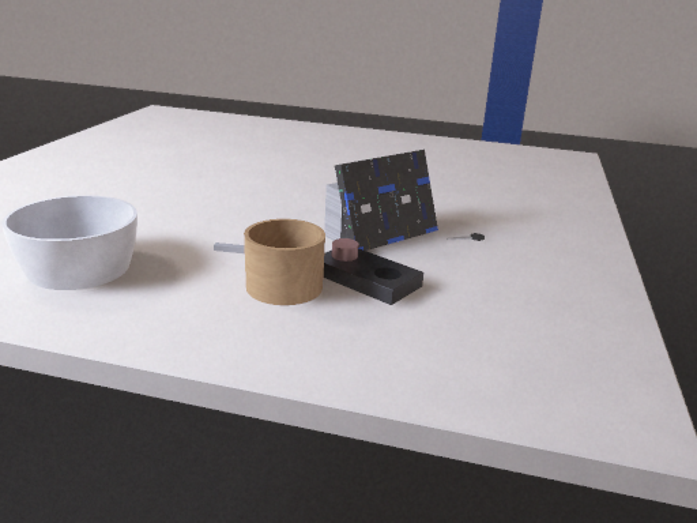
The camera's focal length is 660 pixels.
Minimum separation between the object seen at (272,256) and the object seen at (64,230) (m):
0.121
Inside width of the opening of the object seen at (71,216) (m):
0.125
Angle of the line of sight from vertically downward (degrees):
65
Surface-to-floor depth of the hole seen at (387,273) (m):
0.007
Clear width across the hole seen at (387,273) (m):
0.030
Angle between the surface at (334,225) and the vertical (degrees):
0
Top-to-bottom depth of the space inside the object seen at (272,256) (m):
0.058
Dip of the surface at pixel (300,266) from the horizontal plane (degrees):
89
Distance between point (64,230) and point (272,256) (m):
0.277
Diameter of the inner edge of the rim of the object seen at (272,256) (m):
0.075
